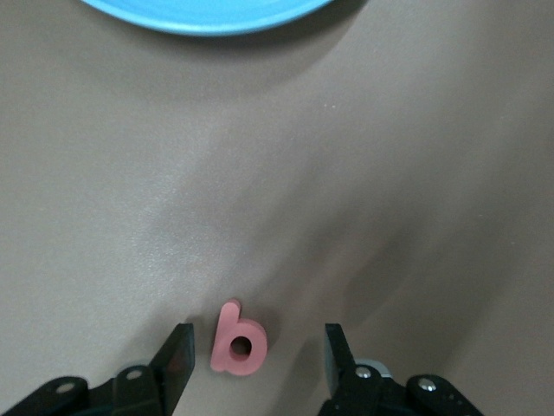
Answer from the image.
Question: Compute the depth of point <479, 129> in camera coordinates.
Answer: 172 mm

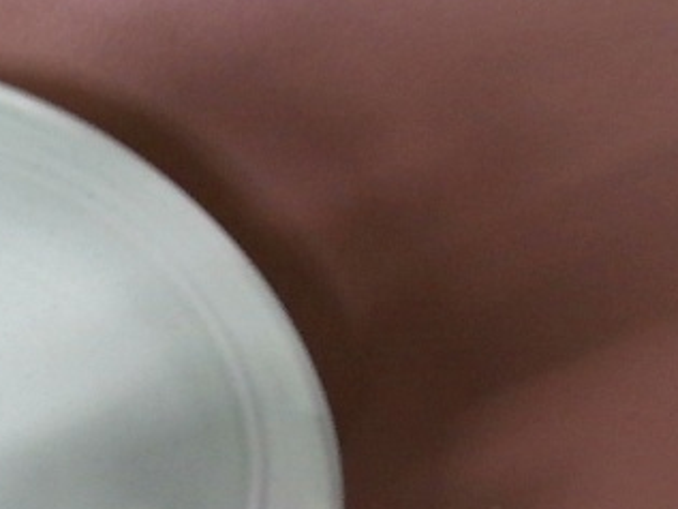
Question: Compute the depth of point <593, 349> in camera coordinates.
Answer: 200 mm

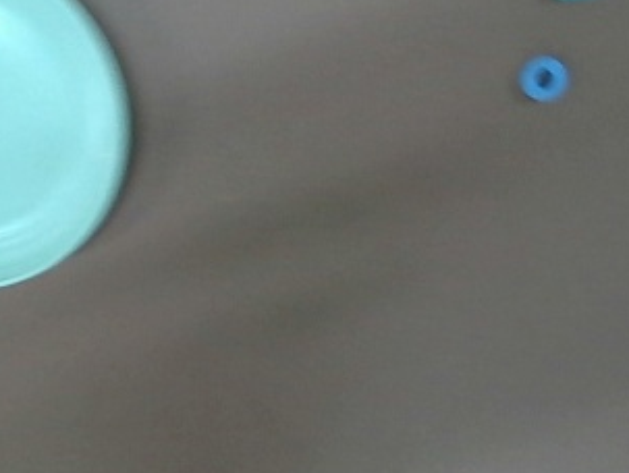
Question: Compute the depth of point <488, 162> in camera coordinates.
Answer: 490 mm

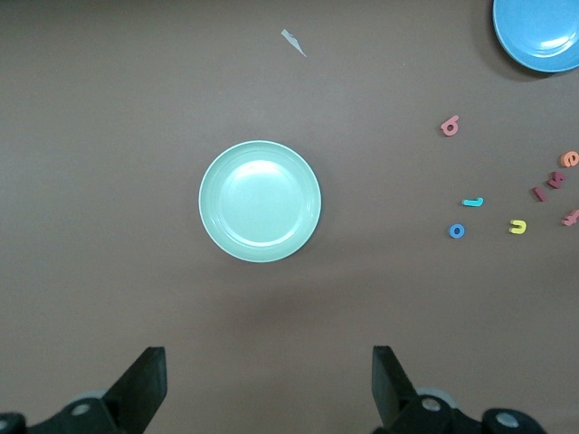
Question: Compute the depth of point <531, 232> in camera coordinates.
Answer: 606 mm

